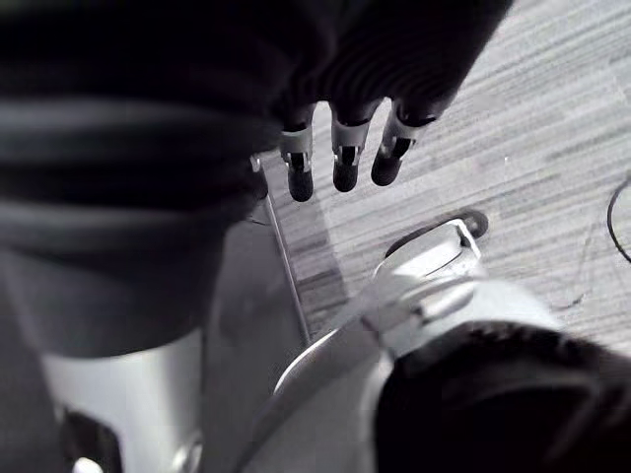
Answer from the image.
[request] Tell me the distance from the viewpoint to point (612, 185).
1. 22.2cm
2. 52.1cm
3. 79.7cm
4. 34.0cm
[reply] 2
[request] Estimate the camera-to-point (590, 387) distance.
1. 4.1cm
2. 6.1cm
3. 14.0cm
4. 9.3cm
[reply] 4
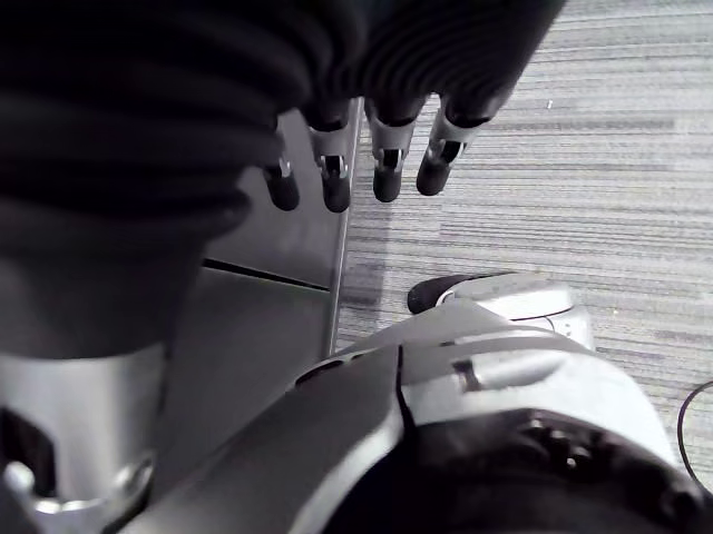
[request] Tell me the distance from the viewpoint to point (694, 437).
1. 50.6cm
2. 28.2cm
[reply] 1
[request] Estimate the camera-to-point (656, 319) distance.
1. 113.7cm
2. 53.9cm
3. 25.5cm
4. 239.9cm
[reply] 2
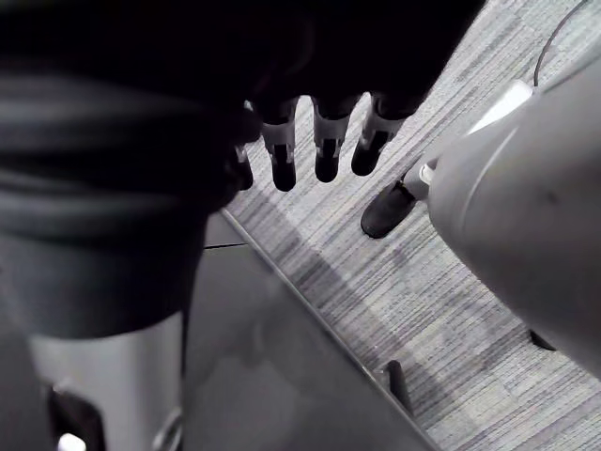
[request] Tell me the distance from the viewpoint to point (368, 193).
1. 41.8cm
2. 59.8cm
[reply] 2
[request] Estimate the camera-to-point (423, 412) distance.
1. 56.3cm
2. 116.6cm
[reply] 1
